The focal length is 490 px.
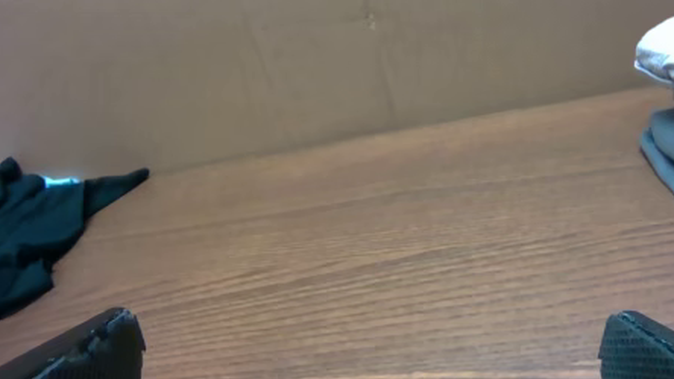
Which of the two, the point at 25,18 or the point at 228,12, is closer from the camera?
the point at 228,12

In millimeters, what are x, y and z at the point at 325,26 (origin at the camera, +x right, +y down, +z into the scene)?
(-13, -201, 596)

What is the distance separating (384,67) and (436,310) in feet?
1.162

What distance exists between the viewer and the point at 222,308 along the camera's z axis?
42.5cm

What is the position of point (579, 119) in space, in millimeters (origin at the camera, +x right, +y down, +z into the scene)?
(269, -78, 525)

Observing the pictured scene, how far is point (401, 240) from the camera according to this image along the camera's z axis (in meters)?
0.432

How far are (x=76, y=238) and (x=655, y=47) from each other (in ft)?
2.138

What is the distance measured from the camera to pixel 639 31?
534mm

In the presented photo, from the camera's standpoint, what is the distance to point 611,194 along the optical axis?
39.9cm

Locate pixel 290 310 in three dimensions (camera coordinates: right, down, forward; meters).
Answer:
(-0.035, 0.094, 0.398)

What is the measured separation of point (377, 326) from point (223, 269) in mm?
183

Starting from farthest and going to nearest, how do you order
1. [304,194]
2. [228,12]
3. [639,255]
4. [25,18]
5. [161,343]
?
[25,18]
[228,12]
[304,194]
[161,343]
[639,255]

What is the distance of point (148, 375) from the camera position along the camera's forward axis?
1.258 ft

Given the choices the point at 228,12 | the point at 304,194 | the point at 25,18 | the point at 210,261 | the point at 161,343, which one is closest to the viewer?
the point at 161,343

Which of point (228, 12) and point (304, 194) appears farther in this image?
point (228, 12)

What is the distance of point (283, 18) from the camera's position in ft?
1.969

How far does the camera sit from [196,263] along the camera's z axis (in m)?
0.499

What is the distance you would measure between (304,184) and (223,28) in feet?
0.743

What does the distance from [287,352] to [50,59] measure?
1.850 ft

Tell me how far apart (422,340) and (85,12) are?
23.17 inches

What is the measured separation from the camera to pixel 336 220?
494 millimetres

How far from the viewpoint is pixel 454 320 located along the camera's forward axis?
1.108 feet
